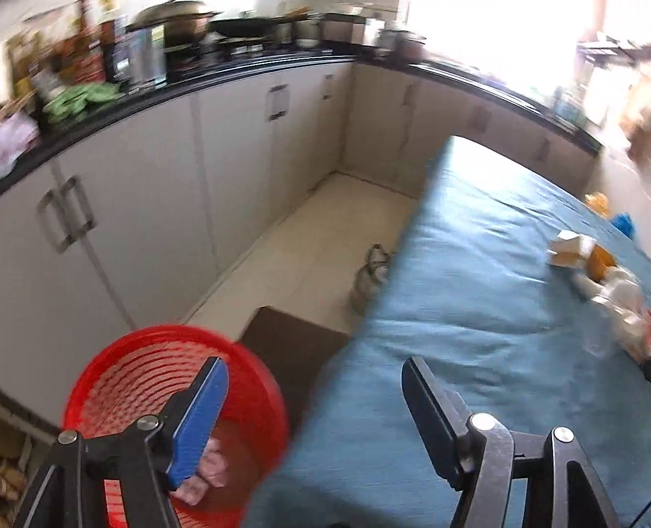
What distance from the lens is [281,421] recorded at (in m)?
0.205

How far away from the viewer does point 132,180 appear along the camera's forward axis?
0.554 metres

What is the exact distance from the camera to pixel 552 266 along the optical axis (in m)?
0.296

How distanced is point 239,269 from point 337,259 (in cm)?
42.0

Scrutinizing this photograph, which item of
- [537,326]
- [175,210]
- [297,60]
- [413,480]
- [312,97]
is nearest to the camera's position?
[413,480]

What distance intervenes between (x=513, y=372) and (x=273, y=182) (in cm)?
114.0

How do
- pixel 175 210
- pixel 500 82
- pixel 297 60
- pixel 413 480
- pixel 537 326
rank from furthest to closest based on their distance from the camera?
pixel 500 82
pixel 297 60
pixel 175 210
pixel 537 326
pixel 413 480

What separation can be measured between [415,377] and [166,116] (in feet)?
2.374

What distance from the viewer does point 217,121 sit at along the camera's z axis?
736 mm

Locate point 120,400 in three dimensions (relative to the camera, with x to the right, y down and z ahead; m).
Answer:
(-0.213, 0.139, 0.236)

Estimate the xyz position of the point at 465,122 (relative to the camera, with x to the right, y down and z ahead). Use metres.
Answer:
(0.735, -0.755, 1.338)

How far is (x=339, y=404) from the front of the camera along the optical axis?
161mm

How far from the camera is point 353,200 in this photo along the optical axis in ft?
5.434

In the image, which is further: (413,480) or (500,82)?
(500,82)

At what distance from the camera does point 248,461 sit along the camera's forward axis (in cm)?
26.9

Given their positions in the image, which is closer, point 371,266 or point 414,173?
point 371,266

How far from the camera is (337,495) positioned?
0.122m

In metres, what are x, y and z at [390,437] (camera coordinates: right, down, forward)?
(0.038, 0.099, 0.149)

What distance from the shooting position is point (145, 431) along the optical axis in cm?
6.1

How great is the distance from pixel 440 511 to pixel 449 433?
0.109m

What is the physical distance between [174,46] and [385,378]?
1.075m

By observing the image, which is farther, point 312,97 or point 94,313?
point 312,97

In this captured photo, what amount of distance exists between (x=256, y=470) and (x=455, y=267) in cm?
29.3
